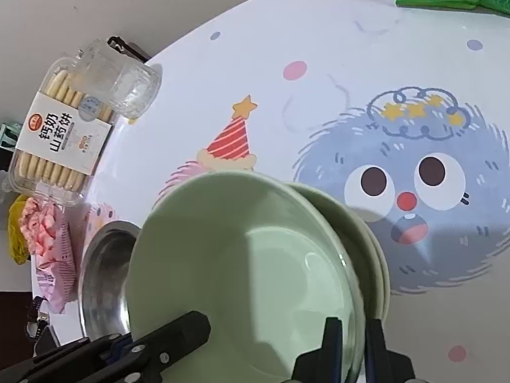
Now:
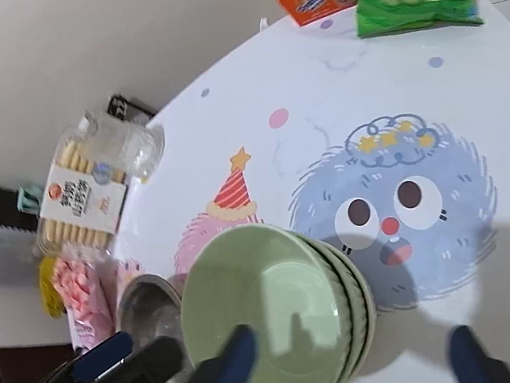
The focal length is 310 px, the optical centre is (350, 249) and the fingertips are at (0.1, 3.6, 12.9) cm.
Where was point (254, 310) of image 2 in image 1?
[233, 275]
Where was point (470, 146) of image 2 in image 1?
[501, 134]
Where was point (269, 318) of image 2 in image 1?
[253, 289]
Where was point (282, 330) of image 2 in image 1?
[268, 306]
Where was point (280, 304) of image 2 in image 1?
[266, 273]
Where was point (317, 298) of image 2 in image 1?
[313, 270]
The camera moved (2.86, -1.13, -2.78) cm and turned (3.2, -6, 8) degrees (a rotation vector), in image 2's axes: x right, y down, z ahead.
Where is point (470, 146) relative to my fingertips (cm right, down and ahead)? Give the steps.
Same point in image 1: (501, 134)
Lens distortion: too large to triangulate
Depth ≈ 23.1 cm
Right of the camera ≈ 9.8 cm
Down from the camera ≈ -8.5 cm
Offset = (right, down, depth) - fingertips = (9.8, -8.5, 23.1) - (0.1, 3.6, 12.9) = (9.7, -12.1, 10.2) cm
Would the fingertips close on that exact spot? no
